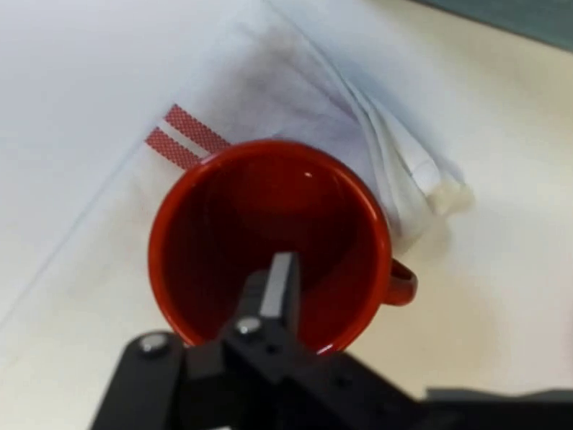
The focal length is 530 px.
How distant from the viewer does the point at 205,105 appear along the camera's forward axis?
27.4 centimetres

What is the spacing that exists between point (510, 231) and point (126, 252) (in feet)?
0.71

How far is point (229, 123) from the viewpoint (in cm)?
27.3

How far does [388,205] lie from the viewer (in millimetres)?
272

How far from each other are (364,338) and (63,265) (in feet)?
0.56

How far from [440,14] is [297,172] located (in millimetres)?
109

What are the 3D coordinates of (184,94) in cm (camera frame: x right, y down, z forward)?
(-5.1, -6.1, 27.6)

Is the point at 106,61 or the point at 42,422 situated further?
the point at 42,422

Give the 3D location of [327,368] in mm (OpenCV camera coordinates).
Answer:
(7, 27, 95)

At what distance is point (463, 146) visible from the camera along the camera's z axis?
0.28 metres

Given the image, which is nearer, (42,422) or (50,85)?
(50,85)

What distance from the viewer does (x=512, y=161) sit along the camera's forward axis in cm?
28.7

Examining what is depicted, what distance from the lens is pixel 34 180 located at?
0.958 ft

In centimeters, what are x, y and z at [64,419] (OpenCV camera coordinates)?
(-12.9, 12.0, 32.6)

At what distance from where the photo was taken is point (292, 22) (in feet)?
0.88

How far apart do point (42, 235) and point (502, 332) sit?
0.27 meters

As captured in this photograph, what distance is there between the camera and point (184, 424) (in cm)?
11.0

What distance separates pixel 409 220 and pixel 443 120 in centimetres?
5.9

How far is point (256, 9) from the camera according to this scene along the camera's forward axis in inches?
10.59

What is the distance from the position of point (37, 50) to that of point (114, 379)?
0.742 ft
